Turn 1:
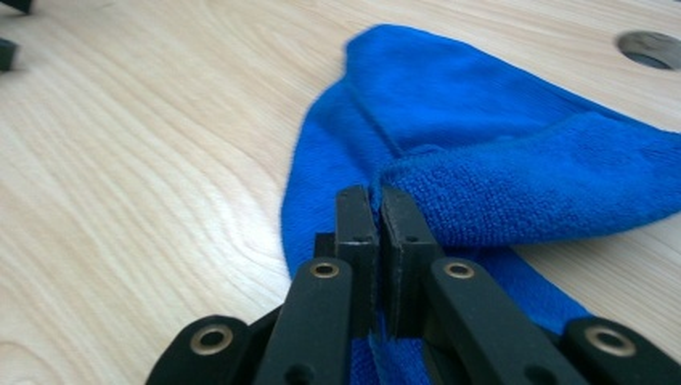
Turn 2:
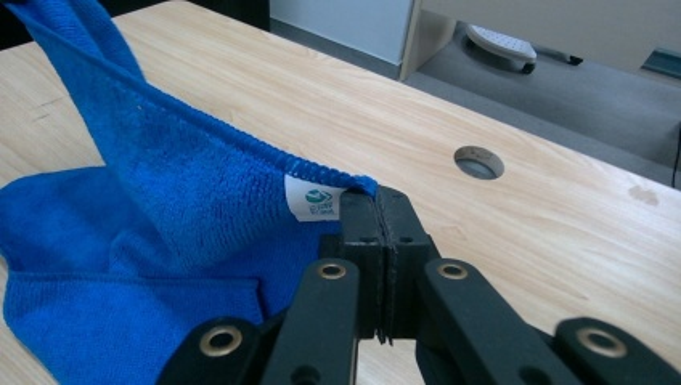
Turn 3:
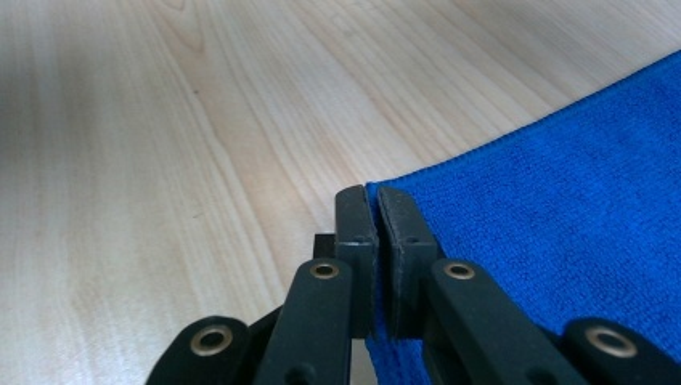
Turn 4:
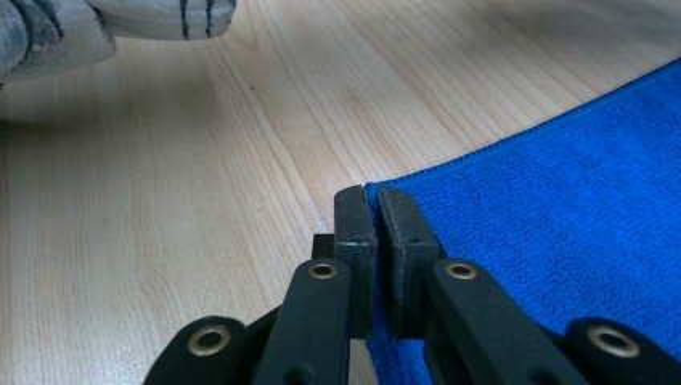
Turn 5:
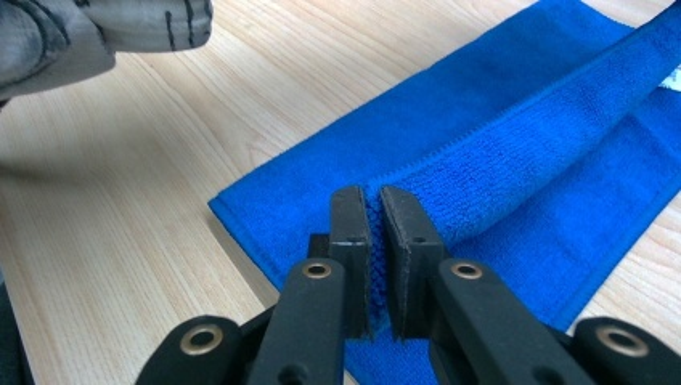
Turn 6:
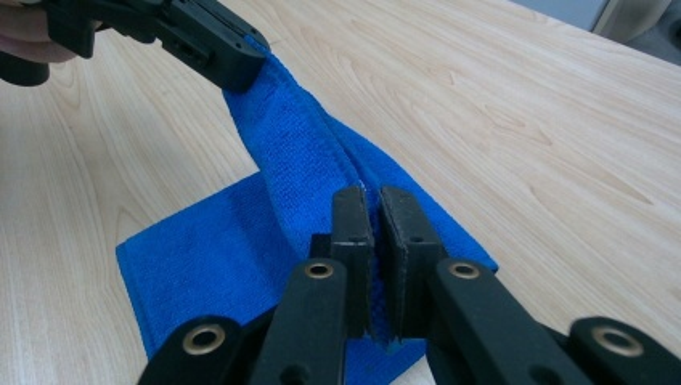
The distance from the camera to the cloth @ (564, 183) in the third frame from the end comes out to 4.8 inches.
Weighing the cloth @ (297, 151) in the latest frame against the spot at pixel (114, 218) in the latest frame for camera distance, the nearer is the cloth @ (297, 151) in the latest frame.
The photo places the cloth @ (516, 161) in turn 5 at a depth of 5.7 inches.
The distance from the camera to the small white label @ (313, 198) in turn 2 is 4.6 inches.
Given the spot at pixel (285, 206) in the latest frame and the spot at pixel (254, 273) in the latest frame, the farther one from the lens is the spot at pixel (254, 273) in the latest frame.
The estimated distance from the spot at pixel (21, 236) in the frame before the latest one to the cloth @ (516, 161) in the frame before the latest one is 9.3 inches.
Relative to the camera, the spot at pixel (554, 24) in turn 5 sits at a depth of 10.5 inches.
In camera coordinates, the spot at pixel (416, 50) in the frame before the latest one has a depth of 10.1 inches.
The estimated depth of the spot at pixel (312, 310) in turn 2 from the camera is 2.3 inches.
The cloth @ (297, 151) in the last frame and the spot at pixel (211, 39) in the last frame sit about 2.3 inches from each other.
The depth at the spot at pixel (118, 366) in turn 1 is 5.2 inches.
